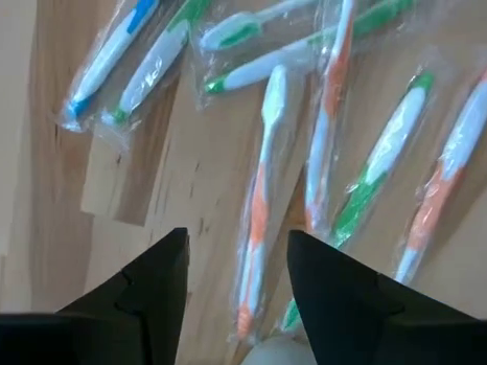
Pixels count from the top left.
how far is the hand from the toothbrush at 473,115 at the finger tips
Measure in centimeters. Digits only.
=> 18.7
